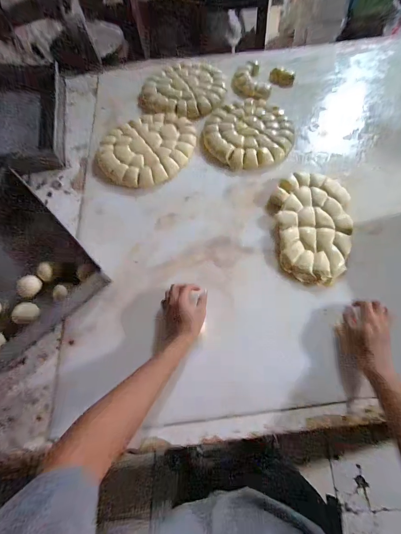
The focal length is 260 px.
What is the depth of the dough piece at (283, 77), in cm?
87.6
